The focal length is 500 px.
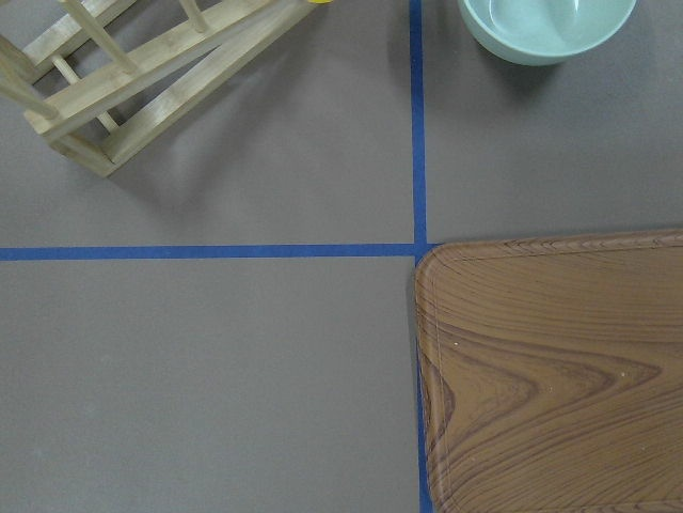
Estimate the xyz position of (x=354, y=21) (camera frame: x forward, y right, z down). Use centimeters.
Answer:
(41.4, 1.1, -19.8)

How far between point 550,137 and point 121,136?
0.34 meters

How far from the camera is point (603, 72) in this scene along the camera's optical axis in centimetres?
40.9

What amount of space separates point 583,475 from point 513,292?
0.484ft

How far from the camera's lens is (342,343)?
39.4 centimetres

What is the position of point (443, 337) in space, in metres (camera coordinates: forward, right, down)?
(0.384, 0.078, 0.060)

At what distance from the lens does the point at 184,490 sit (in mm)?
386

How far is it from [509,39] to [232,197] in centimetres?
26.1

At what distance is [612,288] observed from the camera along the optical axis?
0.39 metres

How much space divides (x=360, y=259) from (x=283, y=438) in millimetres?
153

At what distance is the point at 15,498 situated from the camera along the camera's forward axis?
38.7 centimetres

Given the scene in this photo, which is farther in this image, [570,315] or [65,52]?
[65,52]

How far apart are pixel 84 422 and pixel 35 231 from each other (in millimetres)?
159

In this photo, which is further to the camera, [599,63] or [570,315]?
[599,63]

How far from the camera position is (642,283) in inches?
15.15

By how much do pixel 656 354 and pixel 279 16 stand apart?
397 mm

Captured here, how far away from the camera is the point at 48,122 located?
0.31 m

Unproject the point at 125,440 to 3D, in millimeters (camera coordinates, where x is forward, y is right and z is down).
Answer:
(390, -170, 142)

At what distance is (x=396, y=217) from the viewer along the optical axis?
402mm

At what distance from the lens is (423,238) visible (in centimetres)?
40.0
